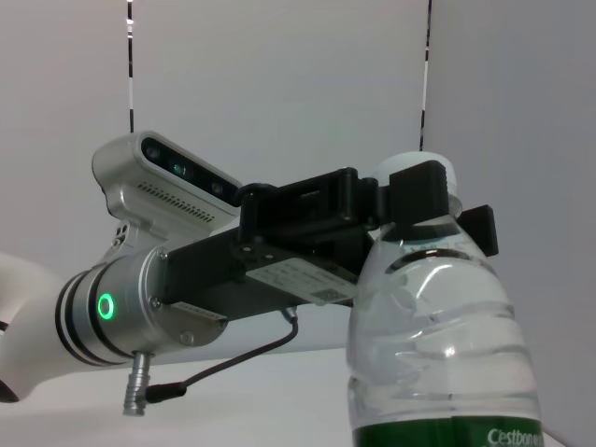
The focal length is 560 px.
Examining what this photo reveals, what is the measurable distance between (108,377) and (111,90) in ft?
1.158

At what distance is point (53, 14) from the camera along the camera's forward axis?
26.00 inches

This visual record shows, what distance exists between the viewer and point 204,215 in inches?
13.63

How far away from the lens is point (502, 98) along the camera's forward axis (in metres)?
0.665

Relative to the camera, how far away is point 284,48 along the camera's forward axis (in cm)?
74.8

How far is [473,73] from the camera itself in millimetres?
715

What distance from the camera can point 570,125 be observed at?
22.27 inches

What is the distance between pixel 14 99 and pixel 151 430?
40.6 cm

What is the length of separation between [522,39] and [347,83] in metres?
0.235

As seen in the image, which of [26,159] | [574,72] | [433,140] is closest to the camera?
[574,72]

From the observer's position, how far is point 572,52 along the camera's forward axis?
1.848ft

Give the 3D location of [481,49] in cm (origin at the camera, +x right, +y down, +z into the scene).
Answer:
(22.6, -21.4, 70.0)

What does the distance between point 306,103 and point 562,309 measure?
16.01 inches

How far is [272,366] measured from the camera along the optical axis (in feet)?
2.487

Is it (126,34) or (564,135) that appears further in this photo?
(126,34)

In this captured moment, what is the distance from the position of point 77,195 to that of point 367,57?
42.3 centimetres

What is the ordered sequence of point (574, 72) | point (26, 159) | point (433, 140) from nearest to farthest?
point (574, 72)
point (26, 159)
point (433, 140)

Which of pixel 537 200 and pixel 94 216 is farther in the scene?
pixel 94 216

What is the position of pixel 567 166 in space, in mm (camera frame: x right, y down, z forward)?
(271, -57, 570)

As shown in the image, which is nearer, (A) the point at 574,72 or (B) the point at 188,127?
(A) the point at 574,72

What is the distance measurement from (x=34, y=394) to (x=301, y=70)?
0.514 m

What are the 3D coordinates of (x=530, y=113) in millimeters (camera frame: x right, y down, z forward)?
(253, -120, 620)

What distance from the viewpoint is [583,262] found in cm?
55.2
